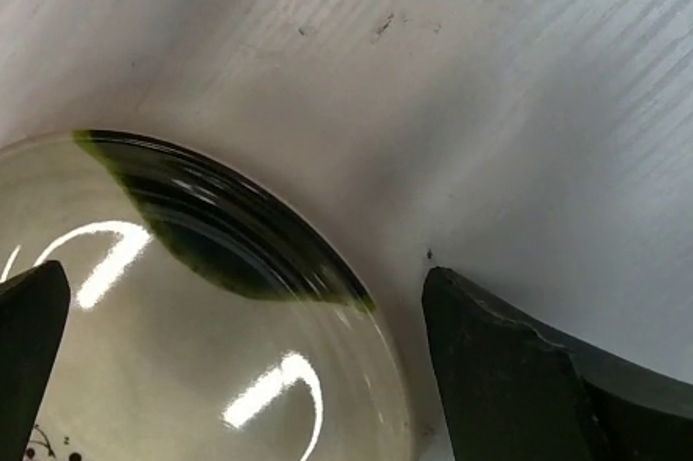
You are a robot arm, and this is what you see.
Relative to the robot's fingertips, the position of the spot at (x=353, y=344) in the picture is lower.
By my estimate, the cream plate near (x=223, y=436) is 7 in from the camera.
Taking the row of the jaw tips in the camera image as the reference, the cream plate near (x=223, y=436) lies below it.
